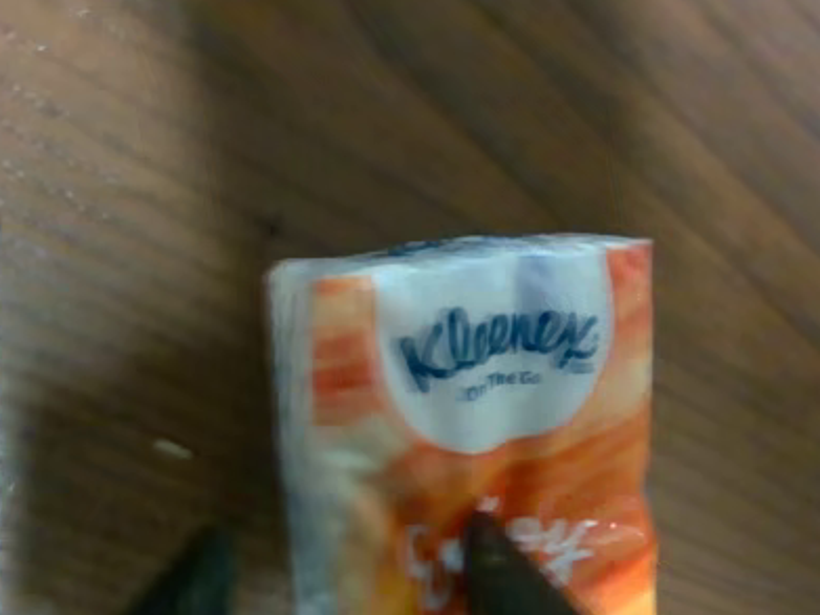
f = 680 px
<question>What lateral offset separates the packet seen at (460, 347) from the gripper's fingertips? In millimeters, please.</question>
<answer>16 millimeters right</answer>
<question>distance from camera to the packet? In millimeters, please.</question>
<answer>about 86 millimeters</answer>
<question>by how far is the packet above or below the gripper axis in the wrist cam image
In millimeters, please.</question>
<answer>34 millimeters up</answer>
